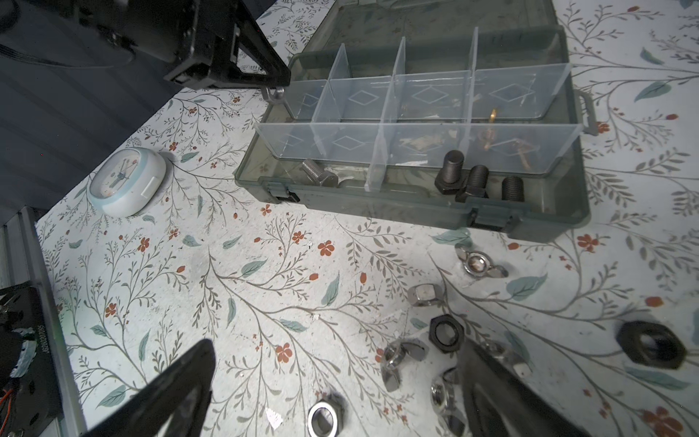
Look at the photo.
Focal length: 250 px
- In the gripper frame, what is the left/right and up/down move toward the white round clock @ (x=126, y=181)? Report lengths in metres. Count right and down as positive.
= [-0.290, 0.023]
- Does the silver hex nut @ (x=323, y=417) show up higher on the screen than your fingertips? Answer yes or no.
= no
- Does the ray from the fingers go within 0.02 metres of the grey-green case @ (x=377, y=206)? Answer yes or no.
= no
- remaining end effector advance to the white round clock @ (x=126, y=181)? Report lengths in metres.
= 0.251
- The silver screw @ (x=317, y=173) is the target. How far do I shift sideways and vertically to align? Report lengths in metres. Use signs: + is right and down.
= [-0.025, -0.004]
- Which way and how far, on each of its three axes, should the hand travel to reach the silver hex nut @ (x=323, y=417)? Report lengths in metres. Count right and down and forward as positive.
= [-0.013, 0.128, 0.041]
